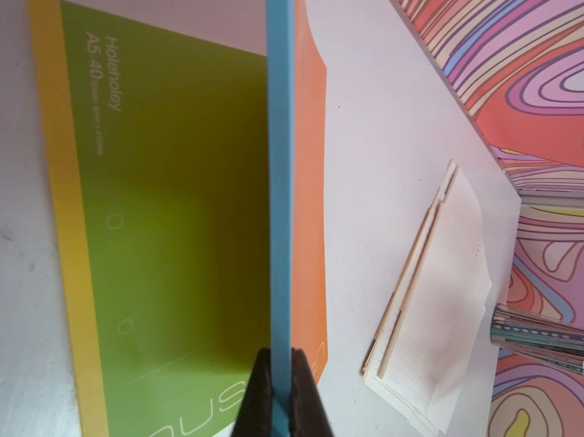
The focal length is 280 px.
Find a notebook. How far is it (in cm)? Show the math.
Location: (415, 365)
Endpoints: (399, 411), (478, 201)
Size in pixels = √((478 − 399)² + (411 − 201)²) = 224 px
Real size ≈ 28.9 cm
Distance = focal length × real size / size in pixels = 280 × 28.9 / 224 = 36.1 cm
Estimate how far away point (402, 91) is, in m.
0.29
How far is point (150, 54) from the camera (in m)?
0.13
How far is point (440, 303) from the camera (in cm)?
36.2
